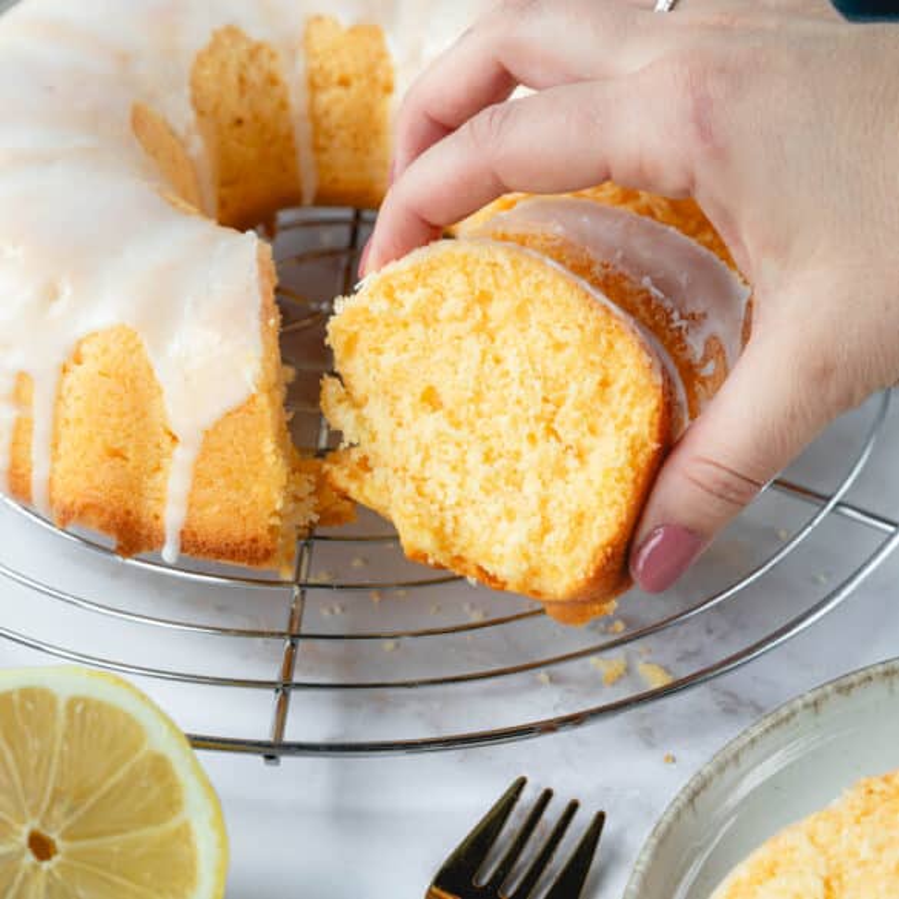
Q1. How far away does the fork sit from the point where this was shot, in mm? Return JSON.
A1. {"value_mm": 331}

